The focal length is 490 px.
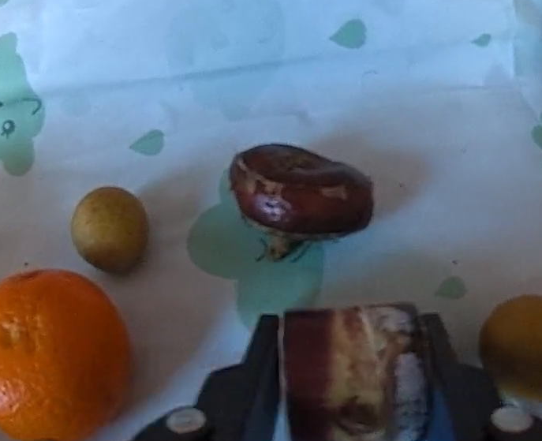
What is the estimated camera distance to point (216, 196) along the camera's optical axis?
0.167 metres

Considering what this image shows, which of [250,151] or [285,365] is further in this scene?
[250,151]

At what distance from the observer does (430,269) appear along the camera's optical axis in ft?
0.449

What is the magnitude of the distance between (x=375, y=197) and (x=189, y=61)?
3.50 inches

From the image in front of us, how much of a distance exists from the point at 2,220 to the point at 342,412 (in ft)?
0.504

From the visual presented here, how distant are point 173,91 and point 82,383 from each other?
120 mm

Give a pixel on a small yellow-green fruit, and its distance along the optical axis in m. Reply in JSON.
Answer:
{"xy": [110, 228], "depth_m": 0.141}

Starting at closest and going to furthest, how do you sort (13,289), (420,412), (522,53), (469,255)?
(420,412) → (13,289) → (469,255) → (522,53)

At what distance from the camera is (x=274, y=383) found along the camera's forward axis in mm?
100

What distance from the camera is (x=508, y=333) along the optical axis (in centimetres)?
9.9

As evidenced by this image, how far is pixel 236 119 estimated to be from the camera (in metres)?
0.186

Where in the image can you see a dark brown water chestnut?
(304, 193)

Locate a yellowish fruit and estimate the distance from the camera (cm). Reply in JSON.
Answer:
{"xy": [532, 358], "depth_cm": 9.6}

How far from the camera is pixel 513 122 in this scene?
0.557 feet

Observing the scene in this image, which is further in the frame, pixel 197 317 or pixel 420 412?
pixel 197 317

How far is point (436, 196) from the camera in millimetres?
153

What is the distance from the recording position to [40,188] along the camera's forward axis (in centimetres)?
18.2

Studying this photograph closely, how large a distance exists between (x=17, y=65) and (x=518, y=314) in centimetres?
20.2

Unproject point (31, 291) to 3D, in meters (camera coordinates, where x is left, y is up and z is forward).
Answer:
(0.061, -0.018, 0.110)

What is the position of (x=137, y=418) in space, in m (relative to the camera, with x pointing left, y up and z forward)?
(0.038, -0.054, 0.122)
